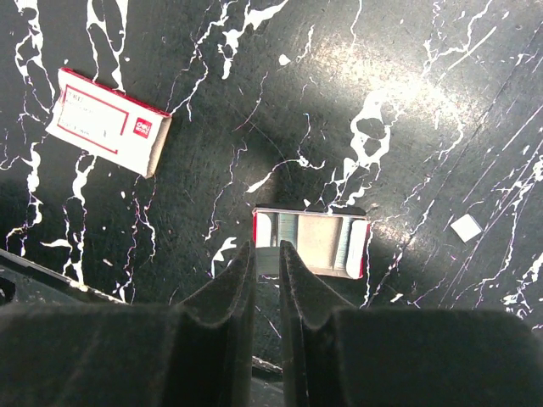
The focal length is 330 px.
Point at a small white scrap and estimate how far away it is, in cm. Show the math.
Pixel: (465, 227)
Endpoints: (459, 217), (473, 237)
Span in the image = √((473 − 459)² + (237 − 217)²) = 24 px
True span ≈ 1.5 cm
Distance = focal length × true span / span in the image = 330 × 1.5 / 24 = 20.6 cm
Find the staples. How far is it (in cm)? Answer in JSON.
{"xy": [267, 261], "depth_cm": 15.9}
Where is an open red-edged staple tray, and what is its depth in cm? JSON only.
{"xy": [327, 254], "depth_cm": 21.2}
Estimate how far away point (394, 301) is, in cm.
21.9
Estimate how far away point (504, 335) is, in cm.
3.2
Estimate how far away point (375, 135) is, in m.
0.19
